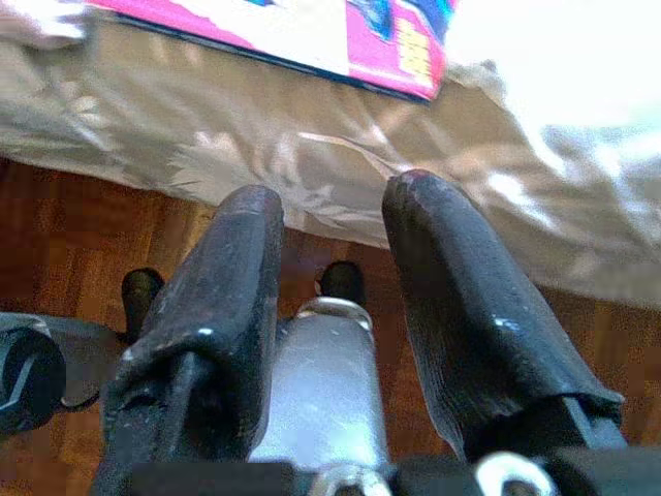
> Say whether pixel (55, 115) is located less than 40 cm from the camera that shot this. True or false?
true
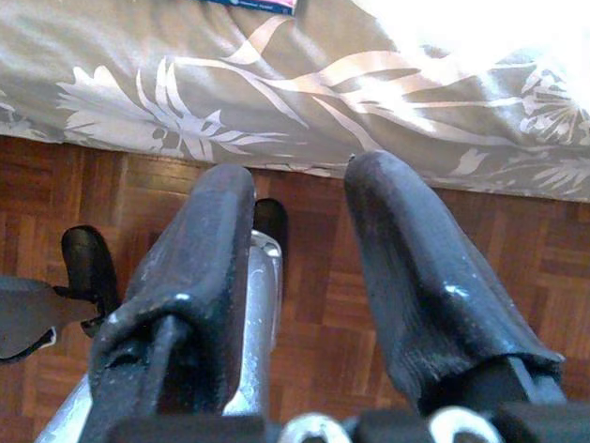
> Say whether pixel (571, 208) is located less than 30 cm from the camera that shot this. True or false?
false
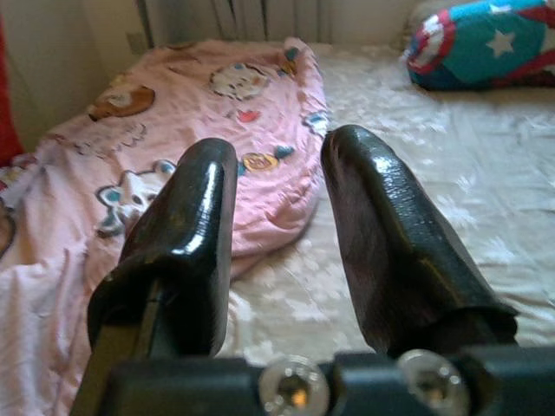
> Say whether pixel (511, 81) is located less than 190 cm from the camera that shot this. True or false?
true
